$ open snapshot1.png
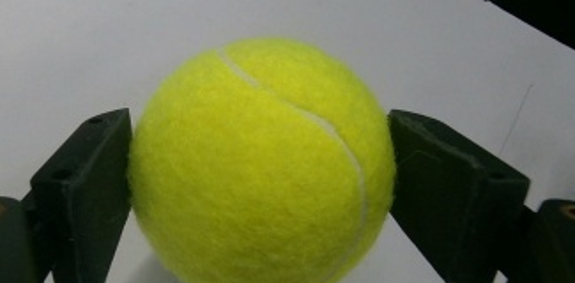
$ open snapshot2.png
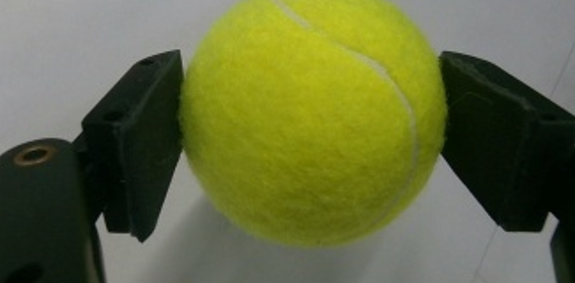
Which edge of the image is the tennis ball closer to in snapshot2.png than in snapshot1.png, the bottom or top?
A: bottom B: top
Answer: B
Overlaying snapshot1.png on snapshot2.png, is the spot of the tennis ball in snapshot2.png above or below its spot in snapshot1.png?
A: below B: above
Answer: B
